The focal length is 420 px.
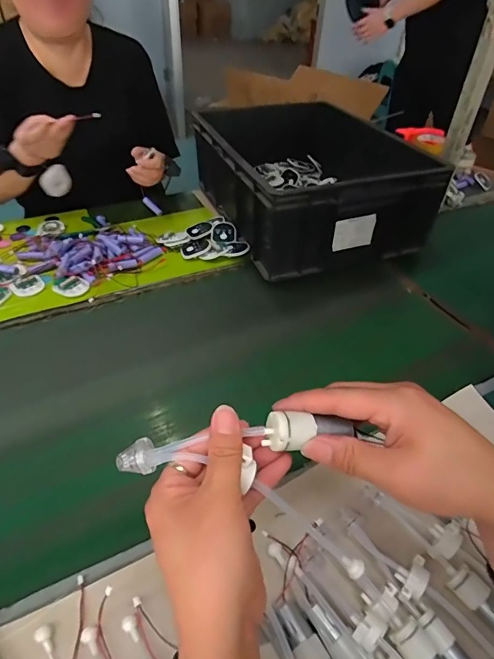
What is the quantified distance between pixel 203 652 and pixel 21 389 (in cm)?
51.5

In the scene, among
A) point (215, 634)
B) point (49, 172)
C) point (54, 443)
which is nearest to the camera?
point (215, 634)

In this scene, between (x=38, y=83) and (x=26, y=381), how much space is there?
0.686 metres

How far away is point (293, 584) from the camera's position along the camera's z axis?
1.279 feet

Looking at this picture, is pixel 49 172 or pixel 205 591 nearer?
pixel 205 591

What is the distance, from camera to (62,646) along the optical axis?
1.168 feet

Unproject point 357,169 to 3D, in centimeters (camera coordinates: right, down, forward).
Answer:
(26.6, -38.7, 100.7)

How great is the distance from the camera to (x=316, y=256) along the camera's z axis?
0.742 metres

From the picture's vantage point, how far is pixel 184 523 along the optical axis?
25.3cm

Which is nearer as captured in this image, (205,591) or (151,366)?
(205,591)

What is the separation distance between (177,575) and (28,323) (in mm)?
553

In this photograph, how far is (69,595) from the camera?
38.1 cm

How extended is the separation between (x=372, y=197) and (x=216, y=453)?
563 millimetres

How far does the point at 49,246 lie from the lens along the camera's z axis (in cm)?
80.1

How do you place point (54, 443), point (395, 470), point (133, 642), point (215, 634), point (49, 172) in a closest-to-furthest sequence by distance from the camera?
point (215, 634)
point (395, 470)
point (133, 642)
point (54, 443)
point (49, 172)

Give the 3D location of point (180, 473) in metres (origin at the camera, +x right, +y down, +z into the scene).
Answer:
(-0.045, 0.098, 0.285)

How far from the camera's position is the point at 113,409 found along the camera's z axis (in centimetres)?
64.7

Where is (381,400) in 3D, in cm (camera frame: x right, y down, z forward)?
(8.6, 4.5, 26.8)

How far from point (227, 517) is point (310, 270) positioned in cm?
56.6

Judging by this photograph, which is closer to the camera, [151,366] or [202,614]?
[202,614]

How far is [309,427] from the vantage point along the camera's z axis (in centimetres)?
29.1

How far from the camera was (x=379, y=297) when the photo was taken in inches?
30.75

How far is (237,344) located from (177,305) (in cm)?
14.0
